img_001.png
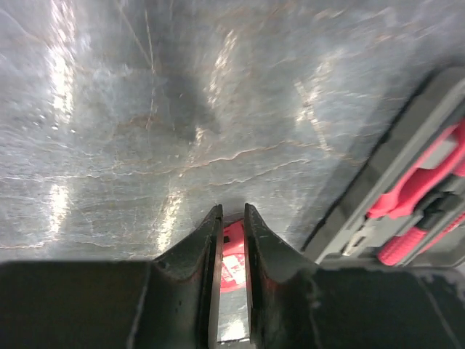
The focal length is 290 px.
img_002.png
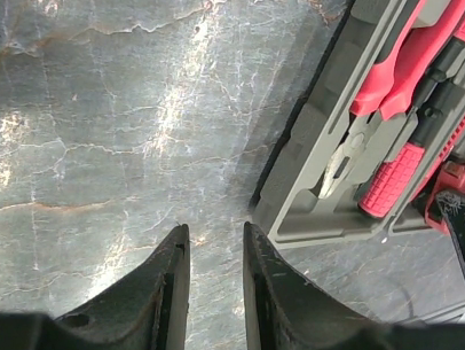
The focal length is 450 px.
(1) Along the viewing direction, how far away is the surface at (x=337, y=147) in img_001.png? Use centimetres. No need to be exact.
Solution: 20 cm
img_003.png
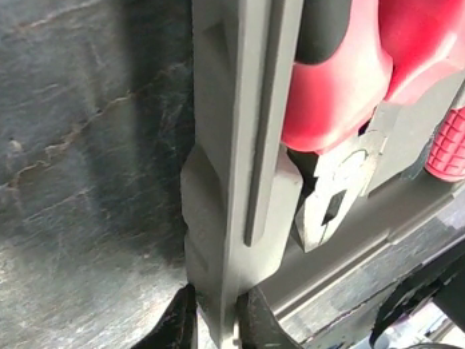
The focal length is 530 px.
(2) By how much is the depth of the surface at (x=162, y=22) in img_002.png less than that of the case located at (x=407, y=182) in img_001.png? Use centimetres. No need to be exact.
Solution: 6 cm
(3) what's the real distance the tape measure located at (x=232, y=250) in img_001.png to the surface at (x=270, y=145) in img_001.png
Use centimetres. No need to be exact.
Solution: 8 cm
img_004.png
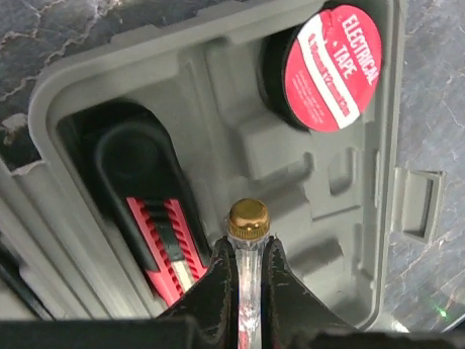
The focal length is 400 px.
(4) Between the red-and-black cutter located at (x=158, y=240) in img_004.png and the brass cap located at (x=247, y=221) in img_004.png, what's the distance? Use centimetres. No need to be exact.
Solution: 3 cm
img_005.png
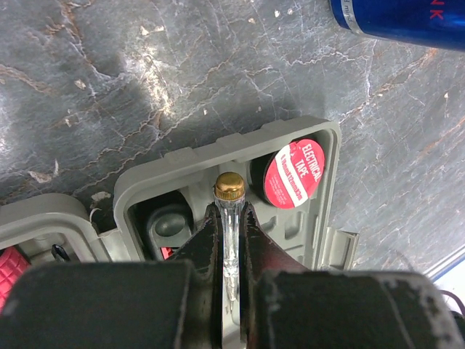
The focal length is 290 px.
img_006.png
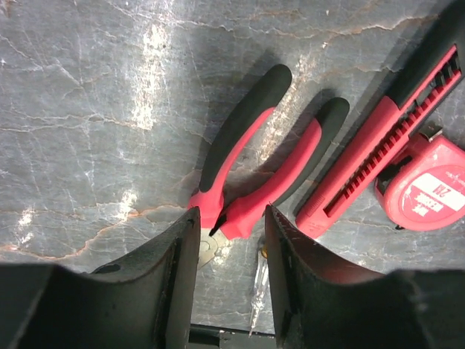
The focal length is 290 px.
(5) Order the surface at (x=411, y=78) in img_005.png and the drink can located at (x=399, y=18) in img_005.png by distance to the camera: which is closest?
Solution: the drink can located at (x=399, y=18) in img_005.png
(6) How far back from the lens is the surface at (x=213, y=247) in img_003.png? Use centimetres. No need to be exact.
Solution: 11 cm
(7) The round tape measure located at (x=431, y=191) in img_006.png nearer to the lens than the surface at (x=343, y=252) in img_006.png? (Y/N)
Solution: Y
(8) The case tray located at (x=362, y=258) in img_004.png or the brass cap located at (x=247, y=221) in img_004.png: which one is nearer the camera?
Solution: the brass cap
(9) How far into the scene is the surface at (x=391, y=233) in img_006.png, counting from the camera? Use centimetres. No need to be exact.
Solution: 22 cm
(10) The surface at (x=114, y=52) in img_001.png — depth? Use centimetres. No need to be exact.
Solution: 12 cm
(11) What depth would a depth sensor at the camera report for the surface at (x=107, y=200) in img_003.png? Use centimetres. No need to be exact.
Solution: 11 cm
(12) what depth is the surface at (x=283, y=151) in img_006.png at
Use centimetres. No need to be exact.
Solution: 18 cm
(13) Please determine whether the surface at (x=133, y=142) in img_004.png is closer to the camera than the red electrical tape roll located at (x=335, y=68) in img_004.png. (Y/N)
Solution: Y
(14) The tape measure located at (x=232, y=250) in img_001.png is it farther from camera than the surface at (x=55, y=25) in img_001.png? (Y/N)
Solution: Y
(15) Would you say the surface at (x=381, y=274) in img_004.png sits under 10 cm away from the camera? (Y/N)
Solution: N
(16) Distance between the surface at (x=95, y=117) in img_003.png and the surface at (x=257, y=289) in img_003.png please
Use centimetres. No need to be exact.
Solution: 7 cm
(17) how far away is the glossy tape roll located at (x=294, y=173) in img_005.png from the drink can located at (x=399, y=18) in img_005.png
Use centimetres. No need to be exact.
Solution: 8 cm
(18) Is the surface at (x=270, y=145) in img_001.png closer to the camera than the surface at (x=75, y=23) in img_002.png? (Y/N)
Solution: N
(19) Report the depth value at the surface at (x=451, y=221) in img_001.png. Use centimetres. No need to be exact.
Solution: 27 cm
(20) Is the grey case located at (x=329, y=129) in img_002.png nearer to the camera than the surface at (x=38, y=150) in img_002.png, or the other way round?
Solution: the surface at (x=38, y=150) in img_002.png
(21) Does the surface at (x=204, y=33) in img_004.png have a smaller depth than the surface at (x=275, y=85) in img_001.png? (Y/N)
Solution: Y
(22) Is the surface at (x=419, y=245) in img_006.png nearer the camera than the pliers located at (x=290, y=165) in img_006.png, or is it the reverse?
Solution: the pliers located at (x=290, y=165) in img_006.png
